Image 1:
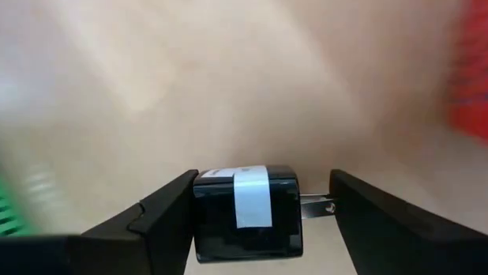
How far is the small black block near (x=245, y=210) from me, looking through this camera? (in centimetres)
8.5
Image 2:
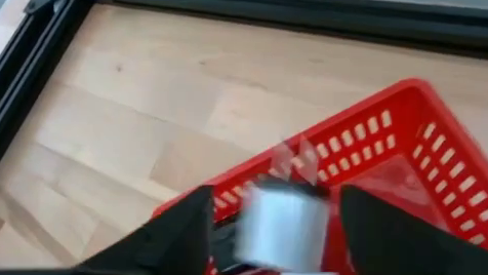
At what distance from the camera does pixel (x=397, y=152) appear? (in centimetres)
18.6
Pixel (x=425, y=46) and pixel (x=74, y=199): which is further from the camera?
pixel (x=74, y=199)
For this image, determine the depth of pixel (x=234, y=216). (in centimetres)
18.2
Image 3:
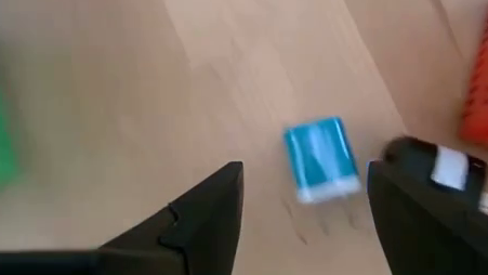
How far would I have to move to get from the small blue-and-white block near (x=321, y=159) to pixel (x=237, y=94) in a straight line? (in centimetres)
6.0
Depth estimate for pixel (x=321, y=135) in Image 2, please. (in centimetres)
16.1
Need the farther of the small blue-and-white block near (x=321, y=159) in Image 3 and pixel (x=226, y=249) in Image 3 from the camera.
small blue-and-white block near (x=321, y=159) in Image 3
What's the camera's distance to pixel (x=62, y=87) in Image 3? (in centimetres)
19.2
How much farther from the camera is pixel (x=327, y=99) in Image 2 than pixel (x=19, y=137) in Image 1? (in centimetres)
7.7
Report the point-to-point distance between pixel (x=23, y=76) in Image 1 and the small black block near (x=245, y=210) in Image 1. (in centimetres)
14.9
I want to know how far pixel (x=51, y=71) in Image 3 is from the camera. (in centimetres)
19.3
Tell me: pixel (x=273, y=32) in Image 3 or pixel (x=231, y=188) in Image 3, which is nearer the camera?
pixel (x=231, y=188) in Image 3
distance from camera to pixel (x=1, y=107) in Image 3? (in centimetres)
19.2
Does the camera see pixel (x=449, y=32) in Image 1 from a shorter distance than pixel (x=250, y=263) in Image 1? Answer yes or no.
yes
